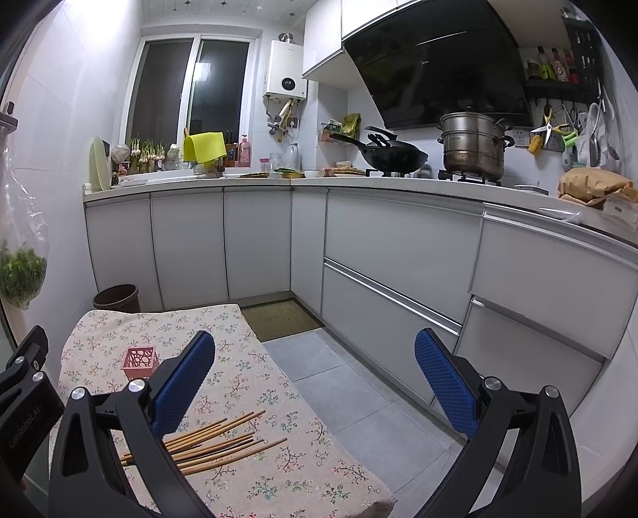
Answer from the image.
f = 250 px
What depth would a depth sensor at the camera report for the point at (481, 312)? Answer in centimeters.
50.9 centimeters
If I drew a straight line from the point at (426, 284) to the point at (496, 358), how long would it be? Answer in centimeters.
30.4 centimeters
Report the depth value at the point at (402, 248). Answer in centimeters.
73.9 centimeters
How far apart are the point at (424, 297) and the point at (115, 334) in real space, point to point? Answer in centimeters.
97.1 centimeters
distance from camera to the point at (115, 334)? Answer in centimeters.
56.4 centimeters
Say which is more distant from the camera: the point at (424, 297) or the point at (496, 358).
the point at (424, 297)
